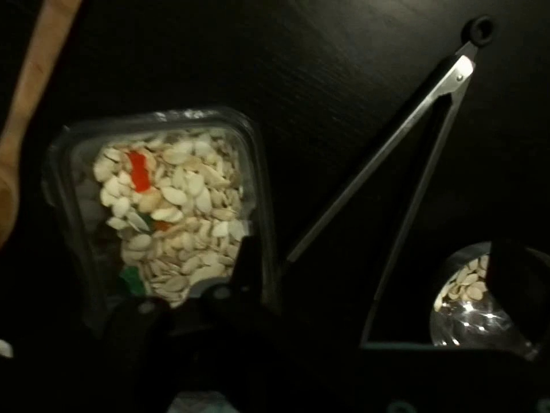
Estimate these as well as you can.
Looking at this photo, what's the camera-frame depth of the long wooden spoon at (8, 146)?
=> 34.2 centimetres
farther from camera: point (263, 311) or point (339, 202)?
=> point (339, 202)
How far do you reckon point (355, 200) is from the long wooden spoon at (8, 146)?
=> 28.9 centimetres
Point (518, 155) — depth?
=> 37.8 centimetres
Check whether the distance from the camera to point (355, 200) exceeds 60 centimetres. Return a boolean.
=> false
